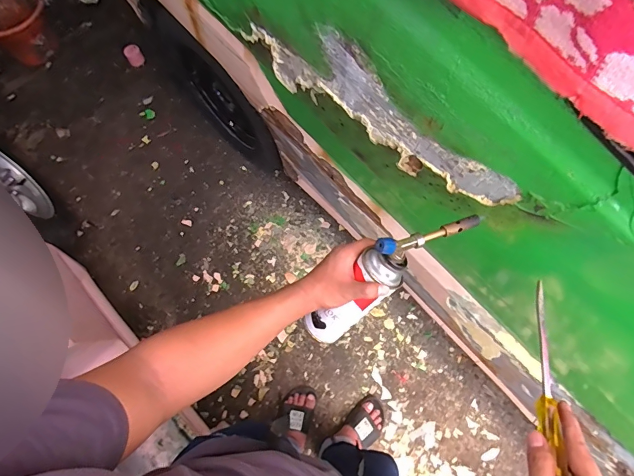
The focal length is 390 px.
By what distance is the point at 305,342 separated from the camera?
1.30 m

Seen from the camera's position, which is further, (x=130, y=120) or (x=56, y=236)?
(x=130, y=120)

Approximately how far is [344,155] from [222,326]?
1014 mm

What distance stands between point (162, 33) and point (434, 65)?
43.23 inches

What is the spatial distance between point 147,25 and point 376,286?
1145 mm

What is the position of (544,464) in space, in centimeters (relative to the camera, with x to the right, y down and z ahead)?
(20.0, 19.9, 34.5)

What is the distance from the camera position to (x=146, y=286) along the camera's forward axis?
4.377 ft

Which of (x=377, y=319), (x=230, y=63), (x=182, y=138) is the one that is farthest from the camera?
(x=182, y=138)

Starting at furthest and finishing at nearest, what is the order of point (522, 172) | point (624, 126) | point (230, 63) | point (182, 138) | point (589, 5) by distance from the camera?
point (182, 138)
point (230, 63)
point (522, 172)
point (624, 126)
point (589, 5)

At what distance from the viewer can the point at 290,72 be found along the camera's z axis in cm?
65.9

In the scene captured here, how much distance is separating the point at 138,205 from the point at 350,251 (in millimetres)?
1120

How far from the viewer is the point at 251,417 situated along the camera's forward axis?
4.099 feet

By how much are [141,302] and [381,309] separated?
806 mm

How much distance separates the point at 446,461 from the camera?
1.21 meters

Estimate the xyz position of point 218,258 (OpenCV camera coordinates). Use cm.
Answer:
(-34.3, 7.2, 136.3)

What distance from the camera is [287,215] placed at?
139.4cm

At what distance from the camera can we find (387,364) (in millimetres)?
1284

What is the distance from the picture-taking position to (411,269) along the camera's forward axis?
2.972 ft

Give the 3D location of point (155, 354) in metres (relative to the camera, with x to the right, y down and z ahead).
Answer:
(-0.159, 0.115, 0.387)

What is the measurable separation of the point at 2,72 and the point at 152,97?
58.3 centimetres

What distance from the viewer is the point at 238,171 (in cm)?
142.8

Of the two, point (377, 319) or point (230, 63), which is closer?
point (230, 63)

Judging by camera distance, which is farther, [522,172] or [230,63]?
[230,63]
